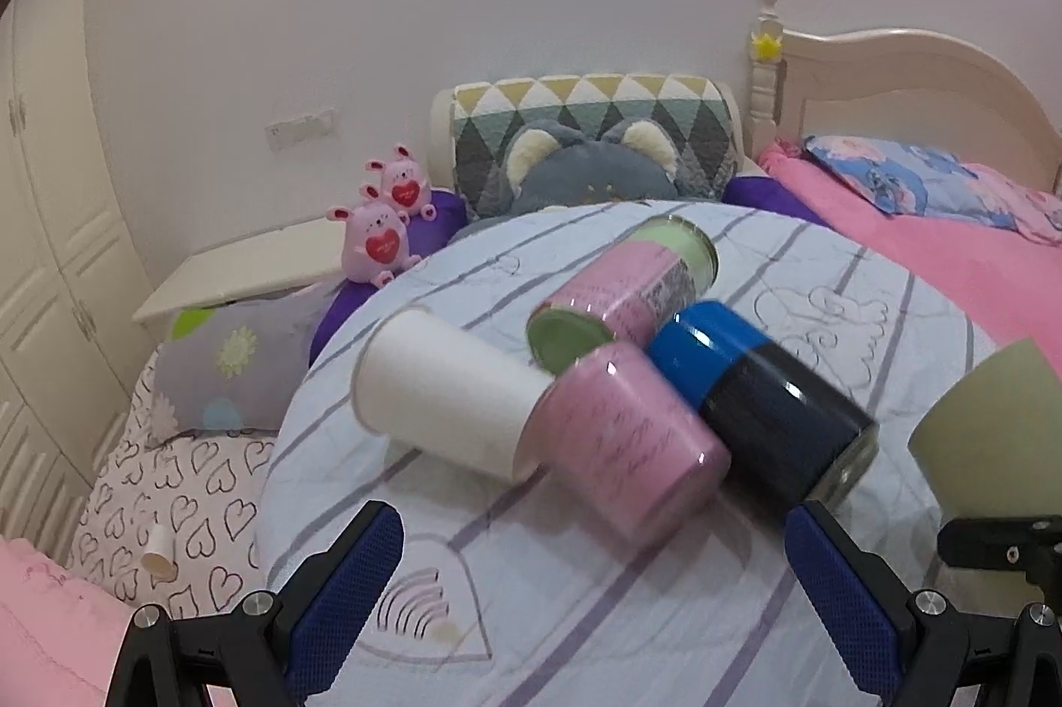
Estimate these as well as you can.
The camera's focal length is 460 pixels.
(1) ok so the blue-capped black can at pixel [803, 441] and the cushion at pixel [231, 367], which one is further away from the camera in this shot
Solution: cushion
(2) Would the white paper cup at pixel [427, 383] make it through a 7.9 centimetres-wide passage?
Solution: yes
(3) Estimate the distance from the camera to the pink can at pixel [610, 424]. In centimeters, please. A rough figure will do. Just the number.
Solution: 18
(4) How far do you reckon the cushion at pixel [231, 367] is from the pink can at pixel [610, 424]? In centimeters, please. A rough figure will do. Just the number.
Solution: 98
